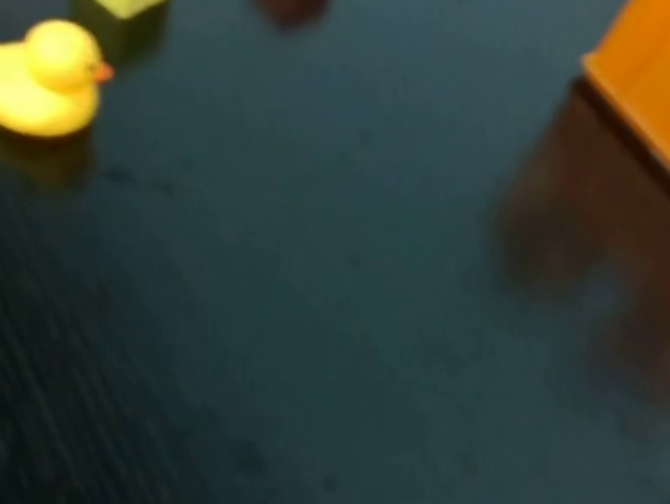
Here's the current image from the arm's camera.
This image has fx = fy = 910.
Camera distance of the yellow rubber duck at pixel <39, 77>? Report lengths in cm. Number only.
37.8
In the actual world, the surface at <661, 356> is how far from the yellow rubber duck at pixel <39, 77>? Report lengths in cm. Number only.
30.4
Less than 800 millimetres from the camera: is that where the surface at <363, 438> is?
Yep.
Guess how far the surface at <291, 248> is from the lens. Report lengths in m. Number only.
0.397
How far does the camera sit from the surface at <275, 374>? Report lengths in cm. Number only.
35.8
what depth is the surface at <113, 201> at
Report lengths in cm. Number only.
38.3
